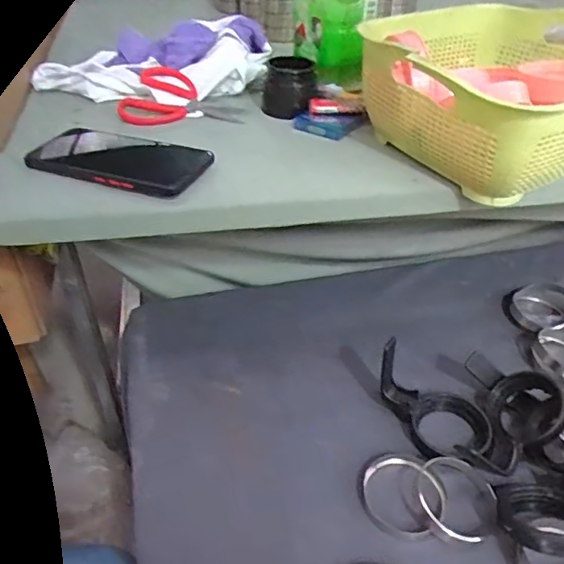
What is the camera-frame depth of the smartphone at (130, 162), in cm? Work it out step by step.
Edge pixels: (39, 147), (200, 177)
Actual size across the line of sight ≈ 16.3 cm
Apparent size = √((200 − 39)² + (177 − 147)²) = 164 px
Focal length ≈ 540 px
Distance = focal length × actual size ÷ apparent size = 540 × 16.3 ÷ 164 = 53.7 cm
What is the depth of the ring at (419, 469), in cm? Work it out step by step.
Edge pixels: (358, 496), (446, 496)
Actual size across the line of sight ≈ 7.7 cm
Apparent size = 446 − 358 = 88 px
Distance = focal length × actual size ÷ apparent size = 540 × 7.7 ÷ 88 = 47.2 cm
